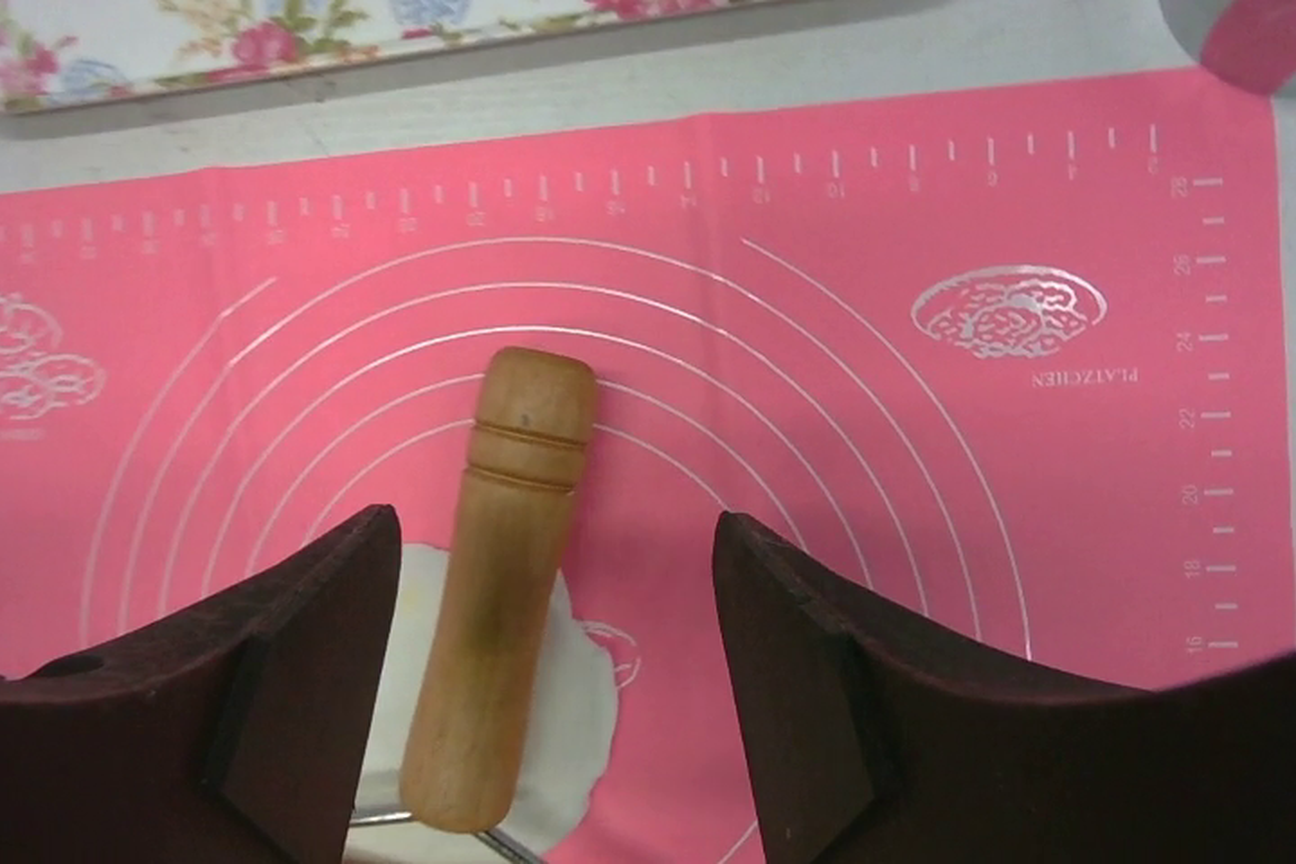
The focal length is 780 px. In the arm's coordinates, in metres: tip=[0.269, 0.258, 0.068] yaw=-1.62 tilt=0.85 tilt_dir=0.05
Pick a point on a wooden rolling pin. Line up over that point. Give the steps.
Wooden rolling pin: at (461, 764)
Going straight down, the gripper lands at: (575, 504)
Offset right in the picture ≈ -0.026 m
Offset up in the picture ≈ -0.060 m
Picture right, in the arm's axes = (cos(yaw), sin(yaw)) = (cos(-1.62), sin(-1.62)) = (-0.049, -0.999)
Picture up, in the arm's axes = (-sin(yaw), cos(yaw)) = (0.999, -0.049)
Move = offset right × picture right + offset up × picture up = -0.026 × (-0.049, -0.999) + (-0.060) × (0.999, -0.049) = (-0.059, 0.029) m
Target = tip + move = (0.269, 0.258) + (-0.059, 0.029) = (0.210, 0.287) m
Distance to move = √((-0.059)² + 0.029²) = 0.066 m
Lined up before moving (within 0.02 m)? 0.066 ≥ 0.02, so no
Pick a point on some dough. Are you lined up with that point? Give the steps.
Dough: at (573, 719)
Going straight down, the gripper lands at: (575, 504)
Offset right in the picture ≈ -0.003 m
Offset up in the picture ≈ -0.061 m
Picture right, in the arm's axes = (cos(yaw), sin(yaw)) = (cos(-1.62), sin(-1.62)) = (-0.049, -0.999)
Picture up, in the arm's axes = (-sin(yaw), cos(yaw)) = (0.999, -0.049)
Move = offset right × picture right + offset up × picture up = -0.003 × (-0.049, -0.999) + (-0.061) × (0.999, -0.049) = (-0.061, 0.006) m
Target = tip + move = (0.269, 0.258) + (-0.061, 0.006) = (0.208, 0.264) m
Distance to move = √((-0.061)² + 0.006²) = 0.061 m
Lined up (within 0.02 m)? 0.061 ≥ 0.02, so no
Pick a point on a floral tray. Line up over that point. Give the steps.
Floral tray: at (6, 54)
Going straight down, the gripper lands at: (575, 504)
Offset right in the picture ≈ -0.168 m
Offset up in the picture ≈ 0.126 m
Picture right, in the arm's axes = (cos(yaw), sin(yaw)) = (cos(-1.62), sin(-1.62)) = (-0.049, -0.999)
Picture up, in the arm's axes = (-sin(yaw), cos(yaw)) = (0.999, -0.049)
Move = offset right × picture right + offset up × picture up = -0.168 × (-0.049, -0.999) + 0.126 × (0.999, -0.049) = (0.134, 0.162) m
Target = tip + move = (0.269, 0.258) + (0.134, 0.162) = (0.403, 0.420) m
Distance to move = √(0.134² + 0.162²) = 0.210 m
Lined up before moving (within 0.02 m)? 0.210 ≥ 0.02, so no
